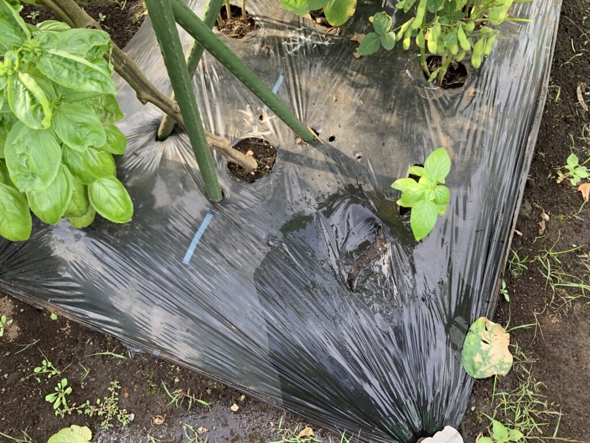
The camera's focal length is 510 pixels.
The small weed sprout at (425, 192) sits 658 mm from the camera.
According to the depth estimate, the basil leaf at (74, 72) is 442 mm from the camera.
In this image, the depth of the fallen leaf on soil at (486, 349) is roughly 730 mm.
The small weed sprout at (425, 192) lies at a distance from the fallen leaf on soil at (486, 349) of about 255 mm.
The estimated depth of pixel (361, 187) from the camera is 766 mm.
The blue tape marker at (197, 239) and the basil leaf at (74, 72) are 344 mm apart.
